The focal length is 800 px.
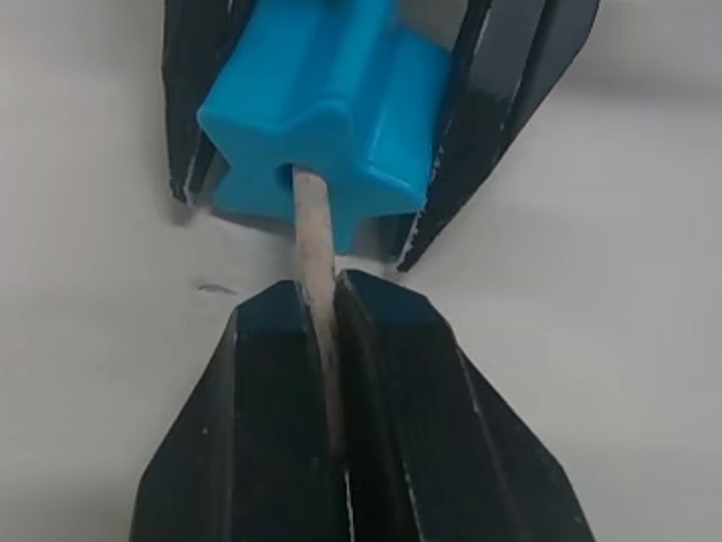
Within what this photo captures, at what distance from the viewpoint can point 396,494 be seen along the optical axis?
0.210 feet

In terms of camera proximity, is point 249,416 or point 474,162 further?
point 474,162

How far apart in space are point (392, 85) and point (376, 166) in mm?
14

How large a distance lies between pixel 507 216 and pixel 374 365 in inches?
2.50

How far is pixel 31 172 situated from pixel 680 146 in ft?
0.366

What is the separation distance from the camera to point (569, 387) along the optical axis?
0.121 m

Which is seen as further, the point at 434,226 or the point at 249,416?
the point at 434,226

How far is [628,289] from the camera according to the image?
0.429 ft

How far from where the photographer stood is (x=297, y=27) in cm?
11.3

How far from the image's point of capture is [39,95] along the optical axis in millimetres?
128

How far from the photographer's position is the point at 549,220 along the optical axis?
0.133 metres

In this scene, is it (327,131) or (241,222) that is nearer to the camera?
(327,131)

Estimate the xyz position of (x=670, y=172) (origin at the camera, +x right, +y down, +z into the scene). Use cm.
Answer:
(5.3, -1.7, 14.4)

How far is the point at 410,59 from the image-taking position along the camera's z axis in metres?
0.116

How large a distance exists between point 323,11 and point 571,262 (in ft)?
0.181

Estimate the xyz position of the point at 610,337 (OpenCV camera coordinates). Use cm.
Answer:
(3.7, 1.0, 12.6)

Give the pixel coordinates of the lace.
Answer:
[313, 232]

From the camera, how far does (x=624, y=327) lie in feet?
0.417
